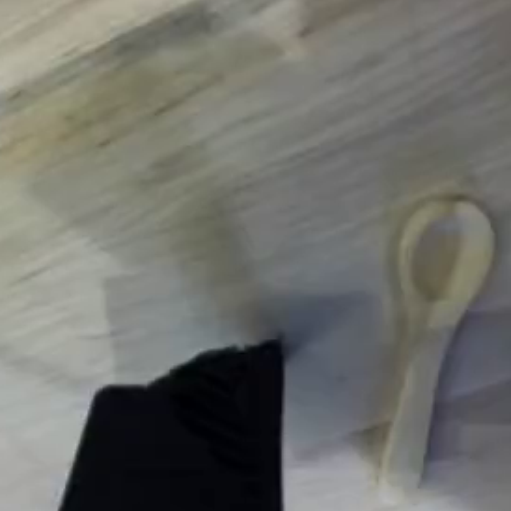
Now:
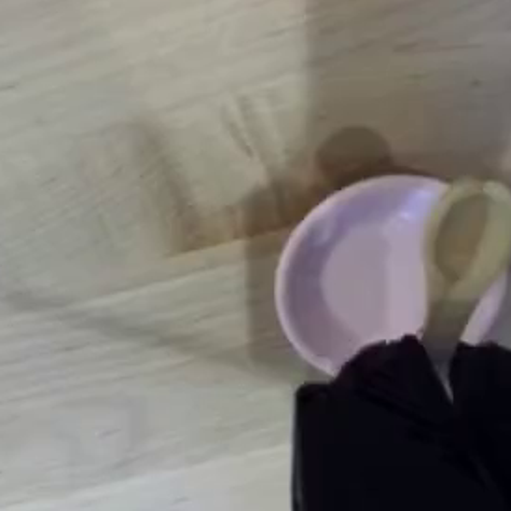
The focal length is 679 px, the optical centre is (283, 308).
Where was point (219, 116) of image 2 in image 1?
out of view
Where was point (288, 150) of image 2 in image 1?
out of view
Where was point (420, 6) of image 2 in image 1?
out of view
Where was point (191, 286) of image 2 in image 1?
out of view
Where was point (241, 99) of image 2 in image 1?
out of view
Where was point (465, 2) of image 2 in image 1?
out of view
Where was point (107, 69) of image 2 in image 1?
out of view
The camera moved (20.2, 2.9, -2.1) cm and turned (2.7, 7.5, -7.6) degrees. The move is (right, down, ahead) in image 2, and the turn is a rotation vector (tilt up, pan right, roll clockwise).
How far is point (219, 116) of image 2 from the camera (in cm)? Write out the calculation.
Match in image 1: out of view, so can't triangulate
Estimated depth ~ 21.2 cm
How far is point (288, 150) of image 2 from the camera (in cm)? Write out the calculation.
Match in image 1: out of view, so can't triangulate
Estimated depth ~ 21.9 cm
